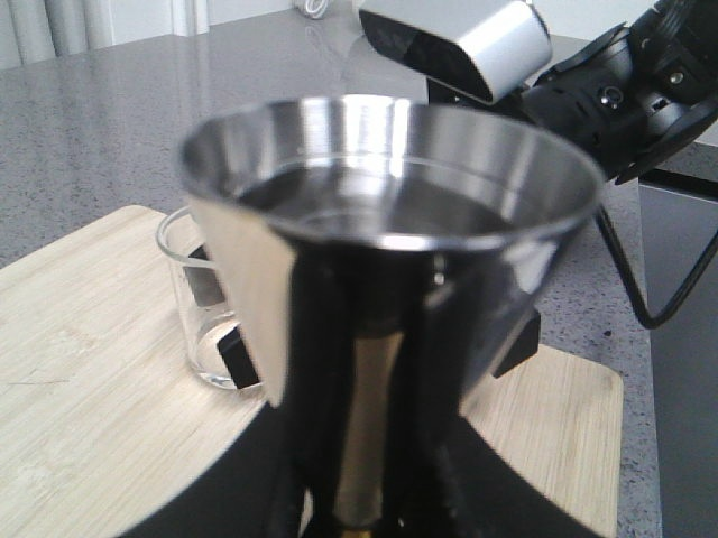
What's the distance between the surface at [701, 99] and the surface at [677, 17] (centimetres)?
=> 4
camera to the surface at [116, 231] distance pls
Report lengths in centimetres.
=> 30
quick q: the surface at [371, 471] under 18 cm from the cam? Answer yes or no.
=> Yes
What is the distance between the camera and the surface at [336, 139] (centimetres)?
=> 10
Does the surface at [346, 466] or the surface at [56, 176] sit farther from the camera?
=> surface at [56, 176]
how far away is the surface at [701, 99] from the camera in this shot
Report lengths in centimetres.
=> 24
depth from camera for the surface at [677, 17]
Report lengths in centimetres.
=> 24
